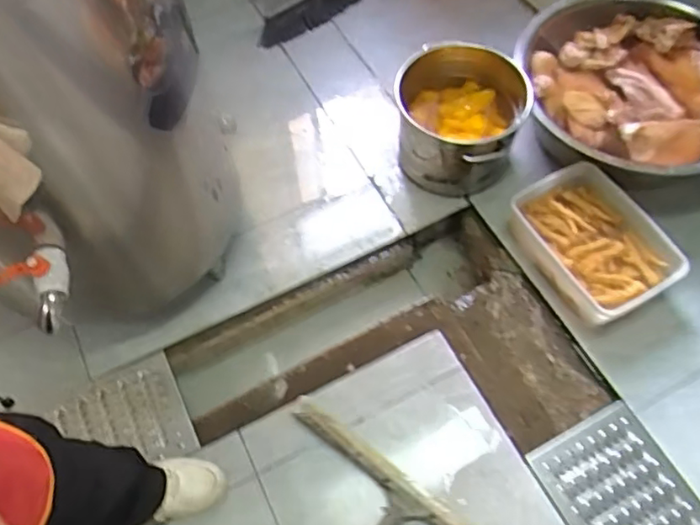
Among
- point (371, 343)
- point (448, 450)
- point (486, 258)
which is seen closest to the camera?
point (448, 450)

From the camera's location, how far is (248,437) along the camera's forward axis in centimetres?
124.1

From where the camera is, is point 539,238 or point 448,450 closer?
point 448,450

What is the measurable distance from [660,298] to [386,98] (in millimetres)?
891

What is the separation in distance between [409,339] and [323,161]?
1.858ft

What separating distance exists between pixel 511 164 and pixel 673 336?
0.55 meters

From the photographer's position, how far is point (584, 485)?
119.8 cm

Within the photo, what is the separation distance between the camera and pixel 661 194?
1593 mm

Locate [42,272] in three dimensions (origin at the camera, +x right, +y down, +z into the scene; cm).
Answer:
(-48.9, 1.5, 94.3)

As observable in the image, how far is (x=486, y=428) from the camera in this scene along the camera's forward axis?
1.25 meters

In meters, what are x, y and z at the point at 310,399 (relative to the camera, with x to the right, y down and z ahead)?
(-0.084, 0.294, 1.276)

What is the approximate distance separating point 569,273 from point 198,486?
3.058ft

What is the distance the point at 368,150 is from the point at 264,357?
2.081ft

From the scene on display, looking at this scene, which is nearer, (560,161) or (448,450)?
(448,450)

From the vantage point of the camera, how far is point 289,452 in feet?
4.02

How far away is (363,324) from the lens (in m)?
1.44

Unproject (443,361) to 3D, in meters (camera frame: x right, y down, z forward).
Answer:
(0.209, 0.220, 1.318)

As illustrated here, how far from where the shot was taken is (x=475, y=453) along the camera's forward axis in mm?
1211

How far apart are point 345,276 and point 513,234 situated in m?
0.42

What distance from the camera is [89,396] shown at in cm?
128.2

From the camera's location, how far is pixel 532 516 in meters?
1.16

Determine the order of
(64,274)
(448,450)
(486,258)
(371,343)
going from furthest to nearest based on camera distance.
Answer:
1. (486,258)
2. (371,343)
3. (448,450)
4. (64,274)

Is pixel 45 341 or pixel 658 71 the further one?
pixel 658 71
